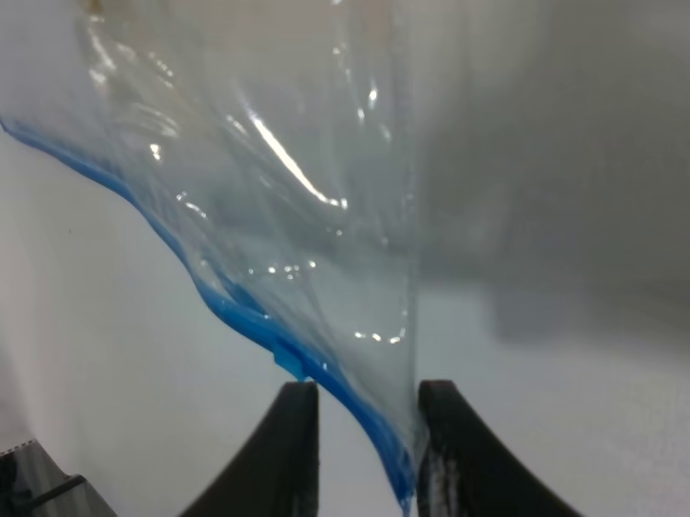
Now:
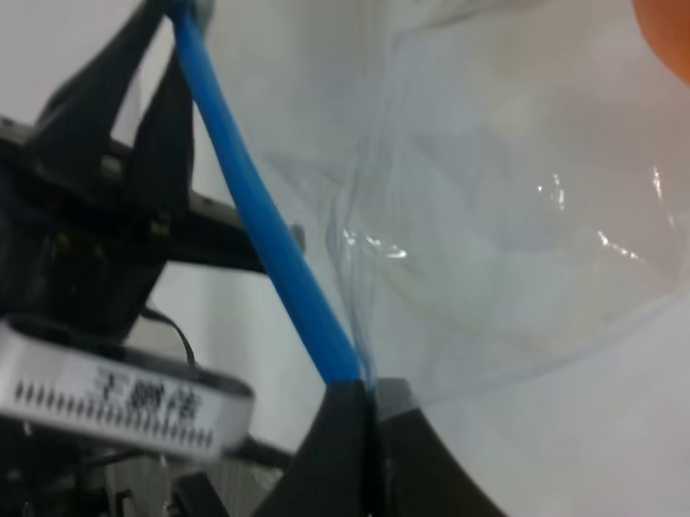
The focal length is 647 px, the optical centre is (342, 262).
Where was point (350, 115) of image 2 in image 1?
out of view
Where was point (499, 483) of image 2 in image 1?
[175, 389]
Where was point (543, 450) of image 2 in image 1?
[186, 331]
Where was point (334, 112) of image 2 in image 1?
out of view
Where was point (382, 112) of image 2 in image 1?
out of view
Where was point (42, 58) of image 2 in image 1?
out of view
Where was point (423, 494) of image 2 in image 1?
on the gripper
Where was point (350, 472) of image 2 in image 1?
on the gripper
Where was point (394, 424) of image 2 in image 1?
on the gripper
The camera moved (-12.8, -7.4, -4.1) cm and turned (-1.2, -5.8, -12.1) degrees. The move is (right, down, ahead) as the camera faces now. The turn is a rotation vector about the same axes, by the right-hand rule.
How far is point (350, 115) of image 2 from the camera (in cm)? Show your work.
Same point in image 1: out of view, so can't triangulate
Estimated depth ≈ 38.3 cm
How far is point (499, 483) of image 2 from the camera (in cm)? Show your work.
Same point in image 1: (175, 389)
Lens distortion: small
Without the rotation = (175, 389) rotated by (1.2, 5.8, 12.1) degrees = (223, 342)
Parallax in x = 223 - 499 = -276 px
Pixels from centre = 223 - 342 = -119 px
Depth = (focal length · move right - pixels from centre · move ahead) / parallax = (647 · (-12.8) - (-119) · (-4.1)) / (-276) = (-8281.6 - 487.9) / (-276) = -8769.5 / (-276) = 31.8 cm
